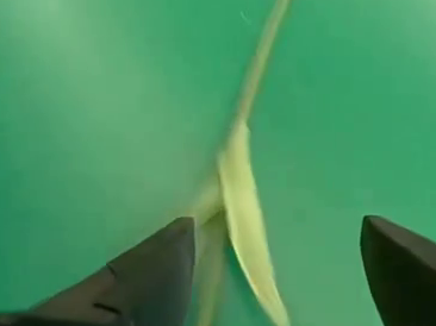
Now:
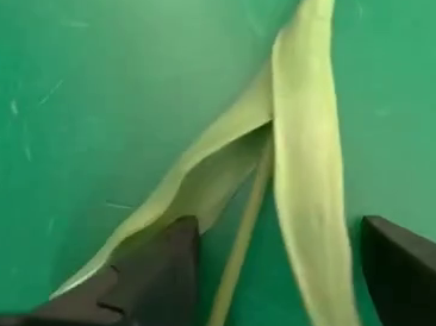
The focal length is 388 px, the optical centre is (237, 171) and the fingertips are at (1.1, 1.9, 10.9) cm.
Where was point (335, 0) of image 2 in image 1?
[251, 131]
